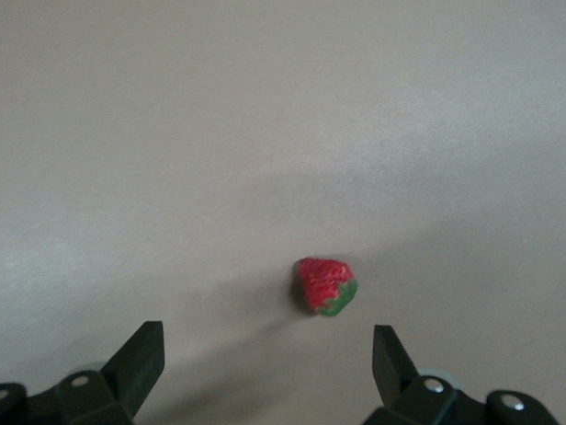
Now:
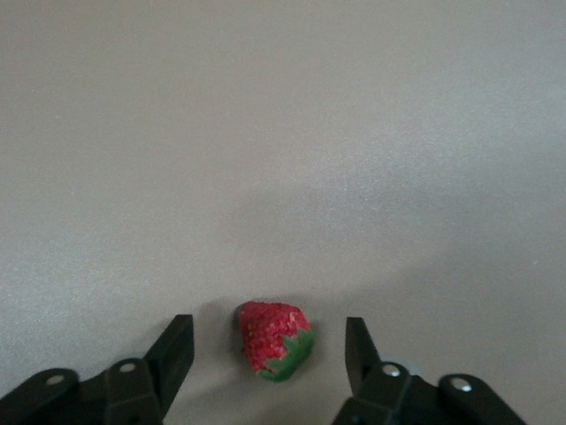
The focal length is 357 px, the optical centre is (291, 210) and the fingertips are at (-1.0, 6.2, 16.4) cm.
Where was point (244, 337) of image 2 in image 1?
[305, 283]
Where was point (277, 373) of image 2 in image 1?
[332, 308]
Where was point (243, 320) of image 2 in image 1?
[304, 271]
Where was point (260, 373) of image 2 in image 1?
[319, 309]
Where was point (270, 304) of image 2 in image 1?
[324, 260]
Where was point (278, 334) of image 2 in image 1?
[334, 281]
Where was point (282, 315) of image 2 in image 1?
[336, 268]
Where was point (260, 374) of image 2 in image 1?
[319, 310]
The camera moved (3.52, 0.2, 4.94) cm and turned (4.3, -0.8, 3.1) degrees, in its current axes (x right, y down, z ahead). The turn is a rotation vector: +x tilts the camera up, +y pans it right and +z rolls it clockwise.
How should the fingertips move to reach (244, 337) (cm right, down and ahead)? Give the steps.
Match in image 1: (305, 283)
Lens distortion: small
With the camera's turn undone = (305, 283) rotated by (-4.3, 0.8, -3.1) degrees = (315, 310)
Shift in x = 315 - 244 = 71 px
Pixels from centre = 315 - 291 = 24 px
Depth = (focal length * move right - pixels from centre * move ahead) / shift = (357 * 3.52 - 24 * 4.94) / 71 = (1256.64 - 118.56) / 71 = 1138.08 / 71 = 16.0 cm
Right of the camera = (x - centre x) * depth / focal length = (244 - 291) * 16.0 / 357 = -2.1 cm
Down from the camera = (y - centre y) * depth / focal length = (337 - 210) * 16.0 / 357 = 5.7 cm
Offset = (right, down, depth) - fingertips = (-2.1, 5.7, 16.0) - (-1.0, 6.2, 16.4) = (-1.1, -0.5, -0.4) cm
Between the fingers? yes
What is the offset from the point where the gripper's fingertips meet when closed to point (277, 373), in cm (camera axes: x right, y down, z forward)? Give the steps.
Match in image 1: (332, 308)
Lens distortion: small
With the camera's turn undone = (332, 308) rotated by (-4.3, 0.8, -3.1) degrees = (344, 335)
Shift in x = 344 - 277 = 67 px
Pixels from centre = 344 - 291 = 53 px
Depth = (focal length * move right - pixels from centre * move ahead) / shift = (357 * 3.52 - 53 * 4.94) / 67 = (1256.64 - 261.82) / 67 = 994.82 / 67 = 14.8 cm
Right of the camera = (x - centre x) * depth / focal length = (277 - 291) * 14.8 / 357 = -0.6 cm
Down from the camera = (y - centre y) * depth / focal length = (373 - 210) * 14.8 / 357 = 6.8 cm
Offset = (right, down, depth) - fingertips = (-0.6, 6.8, 14.8) - (-1.0, 6.2, 16.4) = (0.4, 0.6, -1.6) cm
Between the fingers? yes
